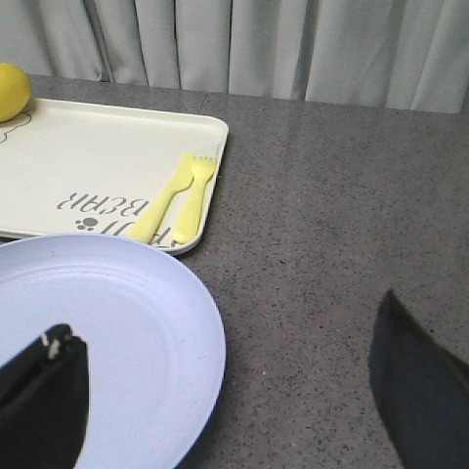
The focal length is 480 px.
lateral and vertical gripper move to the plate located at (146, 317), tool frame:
56 mm left and 119 mm down
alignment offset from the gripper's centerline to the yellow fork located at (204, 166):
18 mm left and 52 mm down
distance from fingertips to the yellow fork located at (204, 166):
407 mm
